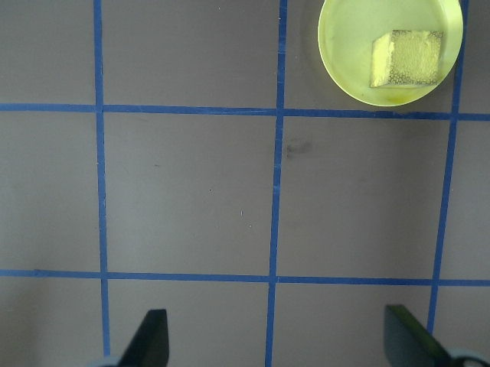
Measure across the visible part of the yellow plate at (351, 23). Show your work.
Physical span ≈ 17.6 cm
Edges: (320, 53), (458, 53)
Span in the image = 458 − 320 = 138 px
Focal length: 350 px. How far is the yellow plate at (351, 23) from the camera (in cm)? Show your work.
Distance from the camera = focal length × physical span ÷ span in the image = 350 × 17.6 ÷ 138 = 44.6 cm
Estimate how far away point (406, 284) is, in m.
0.519
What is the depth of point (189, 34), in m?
0.464
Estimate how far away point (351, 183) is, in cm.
49.5
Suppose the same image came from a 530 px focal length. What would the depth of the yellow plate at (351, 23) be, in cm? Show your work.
Distance from the camera = focal length × physical span ÷ span in the image = 530 × 17.6 ÷ 138 = 67.6 cm
